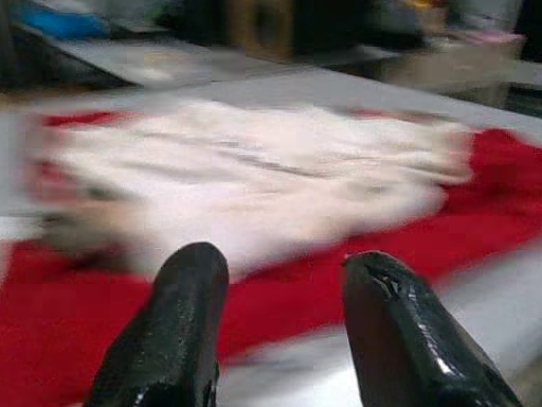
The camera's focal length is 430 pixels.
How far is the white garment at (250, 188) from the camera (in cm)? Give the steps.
Real size ≈ 26.5 cm
Opposite edges: (102, 187), (441, 191)
Apparent size = sqrt((441 - 102)^2 + (191 - 187)^2) = 339 px
Depth = focal length * real size / apparent size = 430 * 26.5 / 339 = 33.6 cm
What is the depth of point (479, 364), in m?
0.061
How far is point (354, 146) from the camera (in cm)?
41.9
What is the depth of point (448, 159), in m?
0.385
